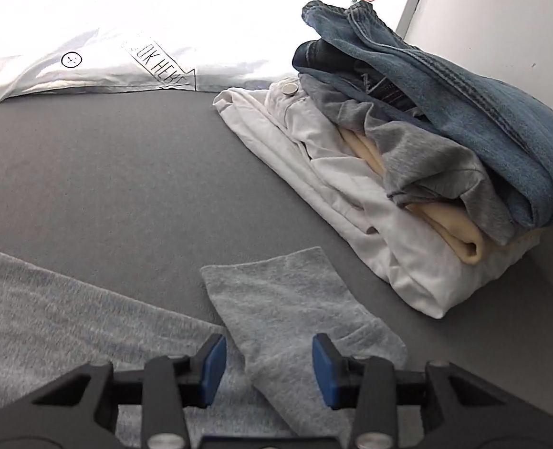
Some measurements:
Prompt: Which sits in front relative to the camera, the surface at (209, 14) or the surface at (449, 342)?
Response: surface at (449, 342)

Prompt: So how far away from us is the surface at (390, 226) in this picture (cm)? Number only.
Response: 25.2

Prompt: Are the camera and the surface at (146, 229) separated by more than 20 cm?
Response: Yes

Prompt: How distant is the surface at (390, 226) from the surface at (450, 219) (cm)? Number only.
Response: 4.5

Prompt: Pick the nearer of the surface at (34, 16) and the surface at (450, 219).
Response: surface at (450, 219)

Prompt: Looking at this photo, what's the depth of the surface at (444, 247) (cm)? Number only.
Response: 23.8

